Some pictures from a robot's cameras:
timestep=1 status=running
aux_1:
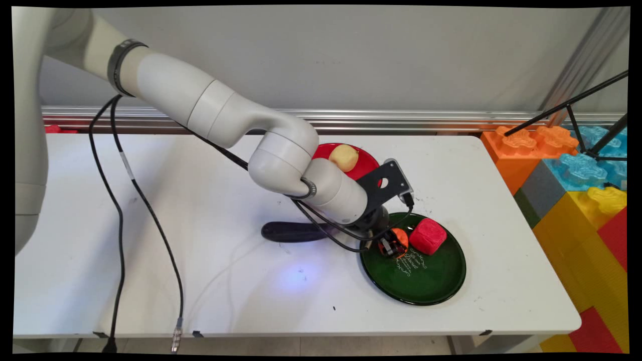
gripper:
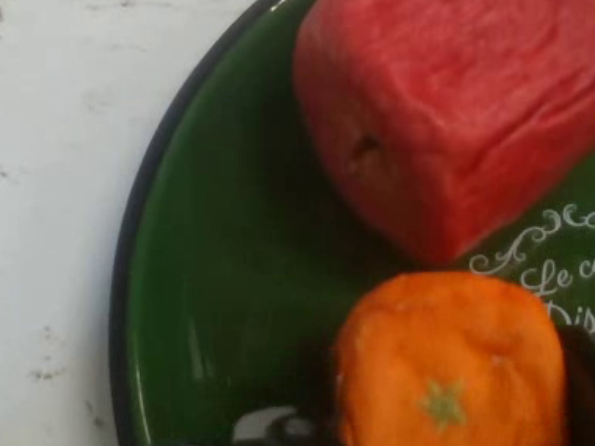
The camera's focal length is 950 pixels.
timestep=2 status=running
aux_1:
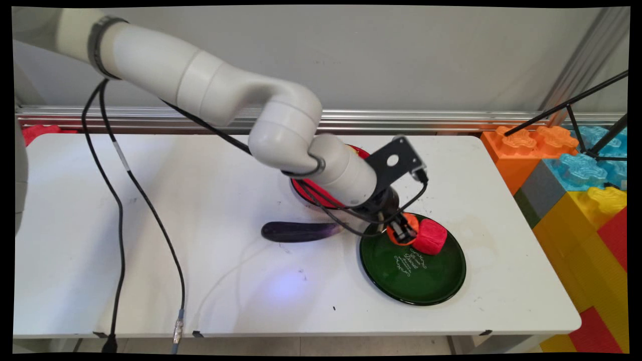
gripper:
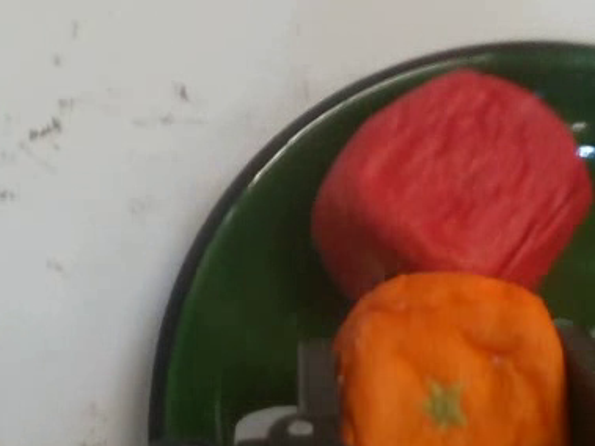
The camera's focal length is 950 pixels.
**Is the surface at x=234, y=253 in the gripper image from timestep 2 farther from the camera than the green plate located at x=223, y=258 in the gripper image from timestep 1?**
yep

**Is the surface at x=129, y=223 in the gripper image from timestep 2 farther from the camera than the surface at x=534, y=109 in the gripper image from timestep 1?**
yep

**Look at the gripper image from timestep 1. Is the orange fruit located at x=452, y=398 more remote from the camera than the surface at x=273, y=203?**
nope

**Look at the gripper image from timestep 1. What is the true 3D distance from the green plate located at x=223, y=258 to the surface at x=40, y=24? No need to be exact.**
10 centimeters

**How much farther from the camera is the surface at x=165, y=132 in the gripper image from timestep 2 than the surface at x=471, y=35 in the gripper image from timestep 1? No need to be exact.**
12 centimeters

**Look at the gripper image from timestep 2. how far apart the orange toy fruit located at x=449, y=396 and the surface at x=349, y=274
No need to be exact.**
11 centimeters

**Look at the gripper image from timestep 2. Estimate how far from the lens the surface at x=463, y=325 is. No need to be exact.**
18 centimeters

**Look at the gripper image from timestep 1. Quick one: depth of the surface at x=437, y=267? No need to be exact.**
24 centimeters

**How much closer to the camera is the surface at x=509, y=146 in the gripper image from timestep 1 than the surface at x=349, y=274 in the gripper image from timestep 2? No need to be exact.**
7 centimeters

